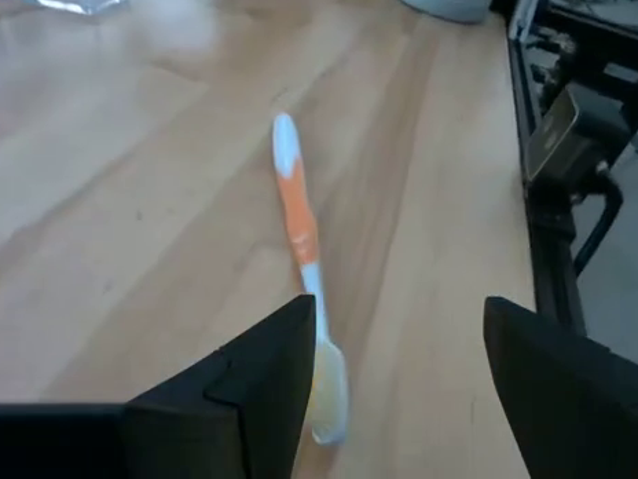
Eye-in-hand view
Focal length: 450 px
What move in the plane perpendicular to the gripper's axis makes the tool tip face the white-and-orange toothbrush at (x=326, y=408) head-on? Left 20 mm / down 33 mm
